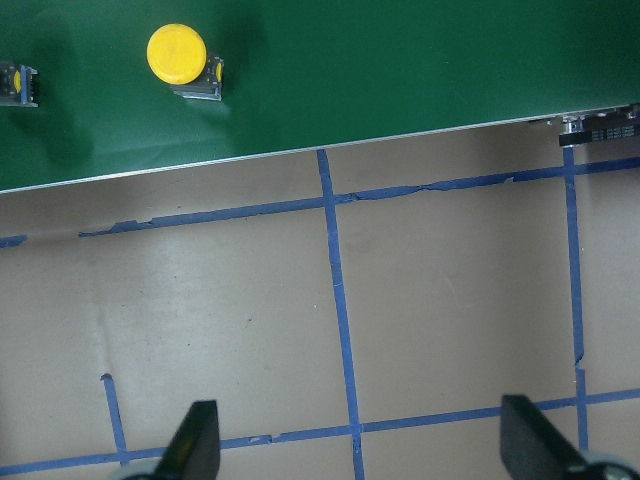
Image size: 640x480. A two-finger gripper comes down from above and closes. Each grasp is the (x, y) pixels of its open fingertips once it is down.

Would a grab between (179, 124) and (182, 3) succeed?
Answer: Yes

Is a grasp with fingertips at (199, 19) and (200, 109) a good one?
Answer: Yes

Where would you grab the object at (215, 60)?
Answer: [[160, 98], [217, 35]]

